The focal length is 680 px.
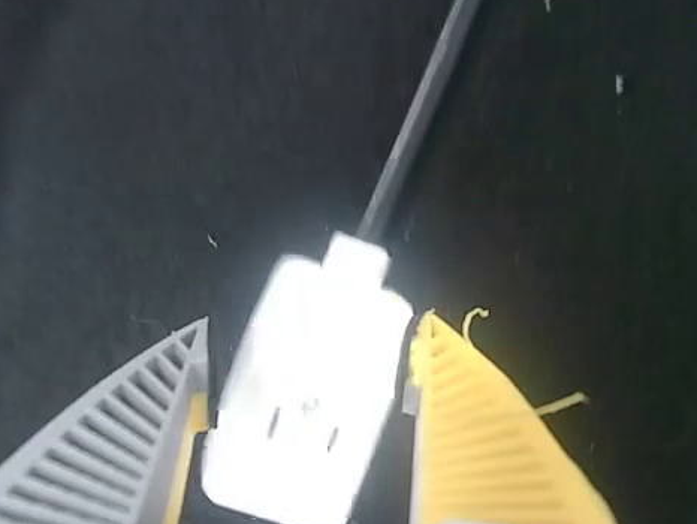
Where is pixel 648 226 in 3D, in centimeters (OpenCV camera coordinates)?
(6.5, -0.8, 15.6)

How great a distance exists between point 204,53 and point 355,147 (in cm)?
3.6

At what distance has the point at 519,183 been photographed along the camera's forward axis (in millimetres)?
149

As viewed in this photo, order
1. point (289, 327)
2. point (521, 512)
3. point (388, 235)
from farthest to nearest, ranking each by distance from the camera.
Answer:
point (388, 235) → point (289, 327) → point (521, 512)

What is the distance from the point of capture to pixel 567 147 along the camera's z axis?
0.149 meters

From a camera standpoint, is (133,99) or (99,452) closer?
(99,452)

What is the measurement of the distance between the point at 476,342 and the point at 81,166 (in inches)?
3.63

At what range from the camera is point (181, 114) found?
135 mm

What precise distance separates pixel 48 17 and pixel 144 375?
0.240 feet

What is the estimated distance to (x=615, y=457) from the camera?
6.49 inches

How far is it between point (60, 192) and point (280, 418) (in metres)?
0.063

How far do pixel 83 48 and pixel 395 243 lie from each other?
7.5 centimetres

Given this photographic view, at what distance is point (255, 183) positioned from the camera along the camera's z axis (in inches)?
5.50

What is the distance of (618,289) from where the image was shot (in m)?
0.157

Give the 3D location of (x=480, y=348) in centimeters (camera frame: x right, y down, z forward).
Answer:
(2.9, 1.9, 15.5)

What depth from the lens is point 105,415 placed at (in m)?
0.097

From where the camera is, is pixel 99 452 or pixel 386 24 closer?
pixel 99 452

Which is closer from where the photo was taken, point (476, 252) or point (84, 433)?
point (84, 433)

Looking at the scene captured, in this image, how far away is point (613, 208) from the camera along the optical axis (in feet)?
0.504

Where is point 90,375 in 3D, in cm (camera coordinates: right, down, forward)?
(-5.5, 2.4, 14.1)

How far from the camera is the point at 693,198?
156 mm

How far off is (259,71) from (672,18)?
87mm

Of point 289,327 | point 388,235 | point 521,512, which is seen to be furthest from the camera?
point 388,235
